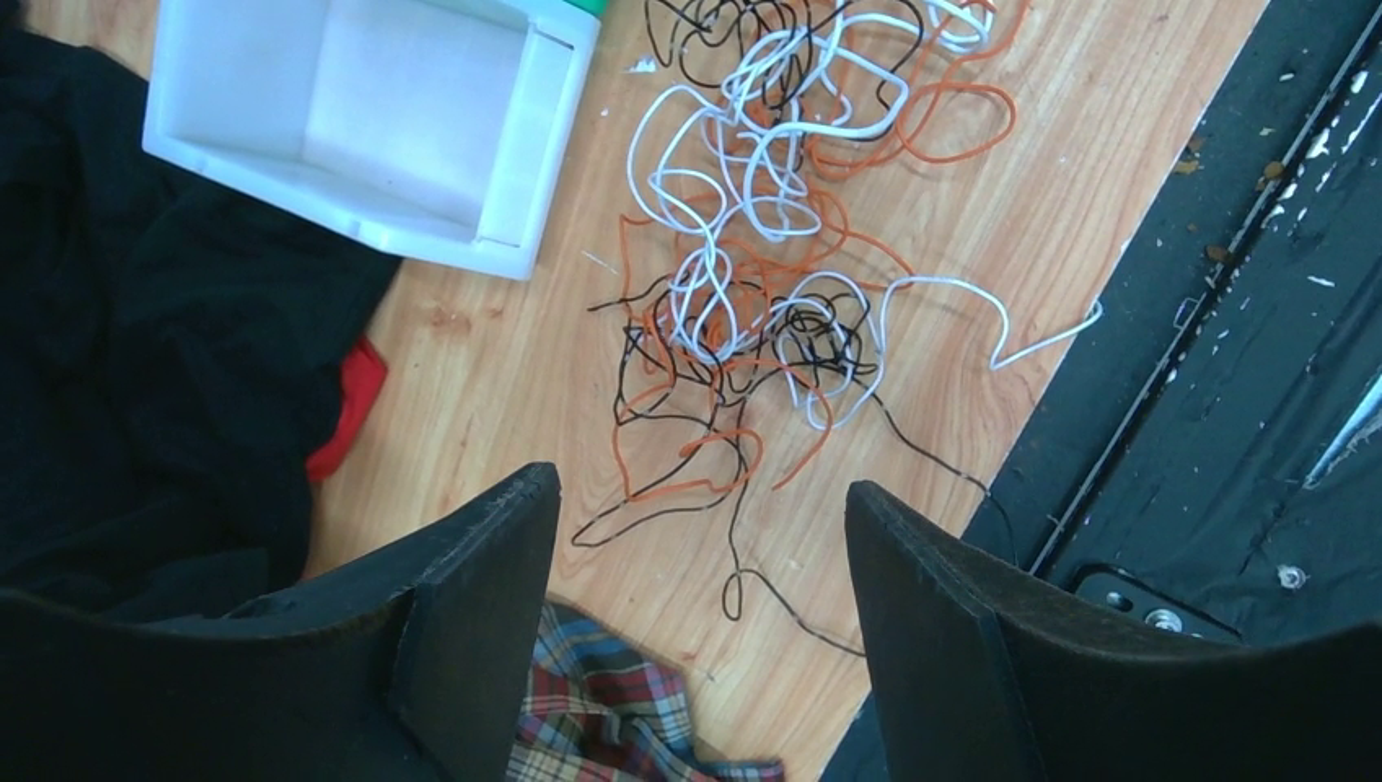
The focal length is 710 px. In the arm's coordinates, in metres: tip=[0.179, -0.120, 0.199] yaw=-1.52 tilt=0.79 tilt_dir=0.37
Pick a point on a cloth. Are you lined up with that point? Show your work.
Cloth: at (607, 707)
Spot straight below the gripper: (829, 387)
Error right in the picture ≈ -0.103 m
Error up in the picture ≈ -0.167 m
Picture right, in the arm's axes = (cos(yaw), sin(yaw)) = (cos(-1.52), sin(-1.52)) = (0.051, -0.999)
Picture up, in the arm's axes = (-sin(yaw), cos(yaw)) = (0.999, 0.051)
Move = error right · picture right + error up · picture up = -0.103 · (0.051, -0.999) + (-0.167) · (0.999, 0.051) = (-0.172, 0.094) m
Goal = tip + move = (0.179, -0.120) + (-0.172, 0.094) = (0.007, -0.026) m
Distance to move = √((-0.172)² + 0.094²) = 0.196 m
Lined up (within 0.02 m)? 0.196 ≥ 0.02, so no
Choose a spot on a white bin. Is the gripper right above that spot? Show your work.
White bin: at (377, 113)
Spot straight below the gripper: (829, 387)
Error right in the picture ≈ -0.242 m
Error up in the picture ≈ 0.135 m
Picture right, in the arm's axes = (cos(yaw), sin(yaw)) = (cos(-1.52), sin(-1.52)) = (0.051, -0.999)
Picture up, in the arm's axes = (-sin(yaw), cos(yaw)) = (0.999, 0.051)
Move = error right · picture right + error up · picture up = -0.242 · (0.051, -0.999) + 0.135 · (0.999, 0.051) = (0.123, 0.249) m
Goal = tip + move = (0.179, -0.120) + (0.123, 0.249) = (0.302, 0.129) m
Distance to move = √(0.123² + 0.249²) = 0.278 m
Lined up (within 0.02 m)? 0.278 ≥ 0.02, so no
